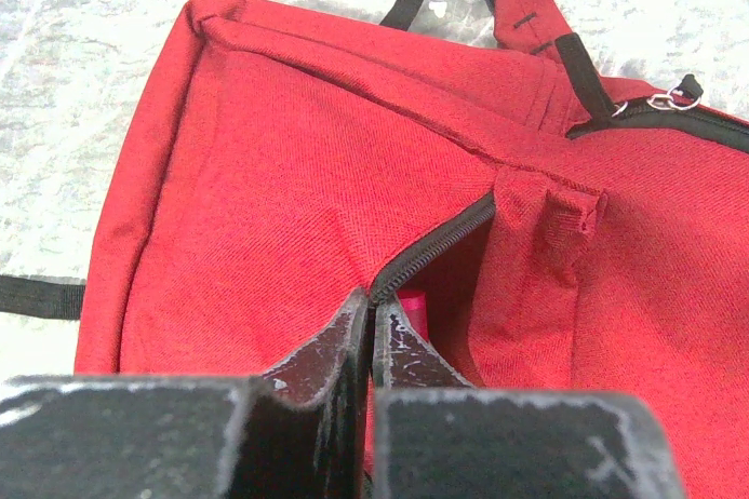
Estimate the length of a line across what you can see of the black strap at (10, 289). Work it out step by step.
Actual span ≈ 2.6 cm
Edge pixels: (8, 313), (12, 276)
Apparent span = √((12 − 8)² + (313 − 276)²) = 37 px
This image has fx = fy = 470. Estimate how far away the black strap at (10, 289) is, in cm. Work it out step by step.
Distance = focal length × actual span / apparent span = 470 × 2.6 / 37 = 33.0 cm
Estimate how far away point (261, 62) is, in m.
0.22
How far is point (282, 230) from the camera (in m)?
0.17
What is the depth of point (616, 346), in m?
0.21
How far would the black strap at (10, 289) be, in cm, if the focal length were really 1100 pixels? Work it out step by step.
Distance = focal length × actual span / apparent span = 1100 × 2.6 / 37 = 77.3 cm
